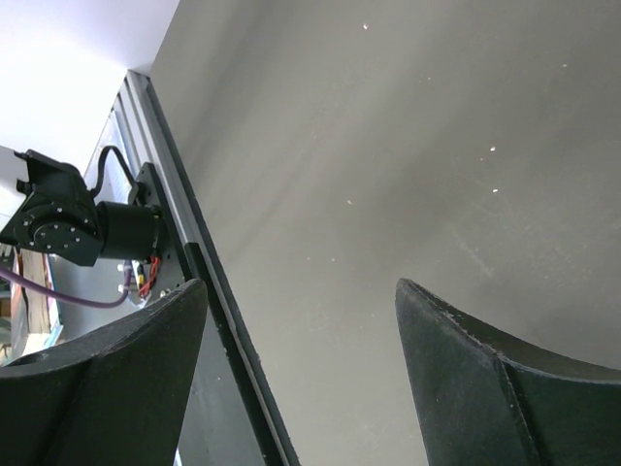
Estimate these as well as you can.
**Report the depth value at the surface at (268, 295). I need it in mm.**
303 mm.

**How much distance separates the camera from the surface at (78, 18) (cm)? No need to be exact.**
52 cm.

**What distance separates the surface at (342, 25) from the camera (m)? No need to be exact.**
0.27 m.

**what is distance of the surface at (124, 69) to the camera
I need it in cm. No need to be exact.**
60 cm.

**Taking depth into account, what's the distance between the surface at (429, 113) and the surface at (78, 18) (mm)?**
544 mm.

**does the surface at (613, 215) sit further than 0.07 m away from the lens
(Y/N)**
Y.

